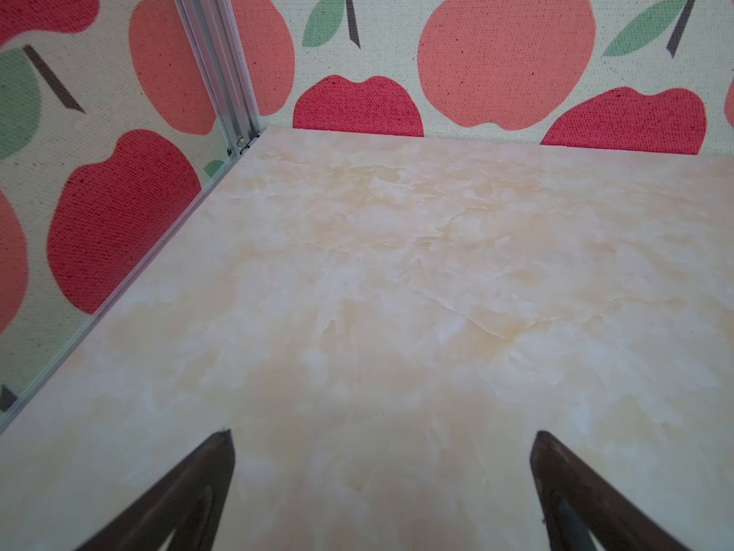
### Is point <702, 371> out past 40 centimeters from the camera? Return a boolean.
False

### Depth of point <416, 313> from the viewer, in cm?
~21.2 centimeters

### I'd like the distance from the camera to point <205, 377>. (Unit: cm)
~19.0 centimeters

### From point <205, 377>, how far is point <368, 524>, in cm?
~11.9 centimeters

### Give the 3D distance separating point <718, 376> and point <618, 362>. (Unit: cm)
~5.4 centimeters

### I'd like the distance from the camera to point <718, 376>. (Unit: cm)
~17.4 centimeters

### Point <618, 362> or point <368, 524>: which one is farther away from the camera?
Point <618, 362>

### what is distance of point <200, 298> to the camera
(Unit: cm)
~22.9 centimeters

